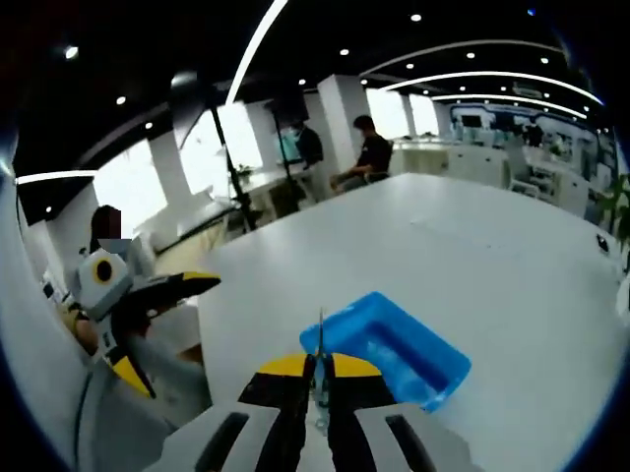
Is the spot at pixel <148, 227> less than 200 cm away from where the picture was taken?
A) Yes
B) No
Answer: B
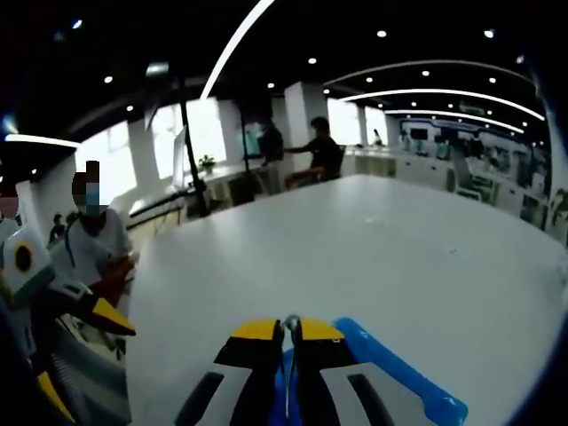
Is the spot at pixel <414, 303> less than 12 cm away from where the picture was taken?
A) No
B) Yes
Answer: A
